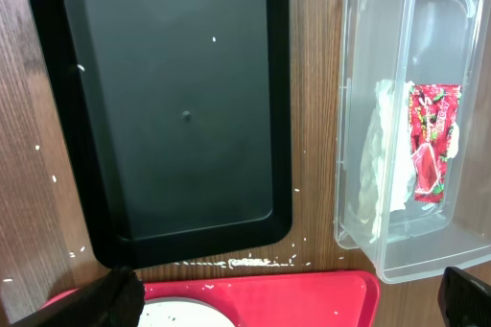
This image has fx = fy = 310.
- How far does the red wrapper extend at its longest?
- Approx. 13.0 cm.
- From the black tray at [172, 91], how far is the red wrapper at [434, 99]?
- Approx. 27.0 cm.
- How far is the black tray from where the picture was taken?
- Approx. 28.7 cm.
